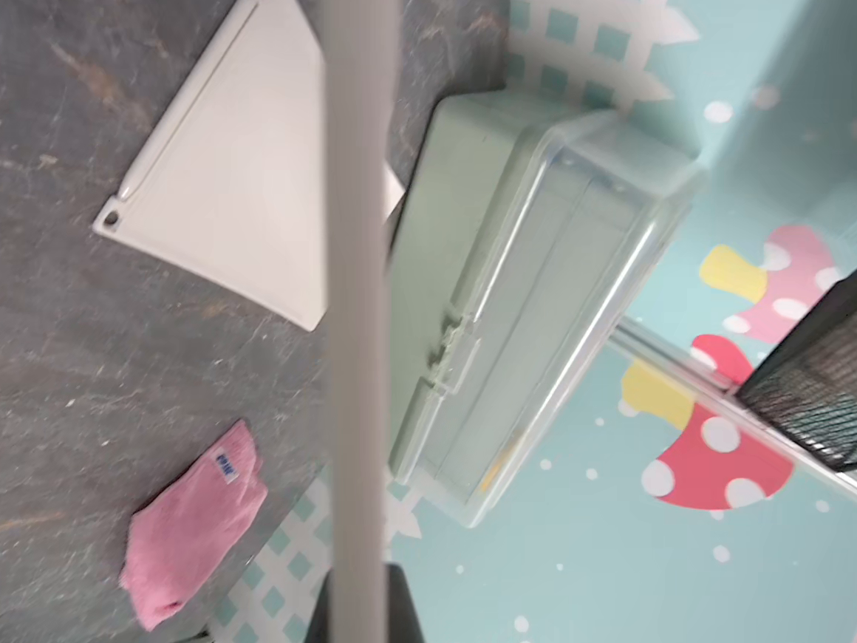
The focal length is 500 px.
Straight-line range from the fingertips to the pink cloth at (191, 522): 387 mm.
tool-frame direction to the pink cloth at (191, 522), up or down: Down.
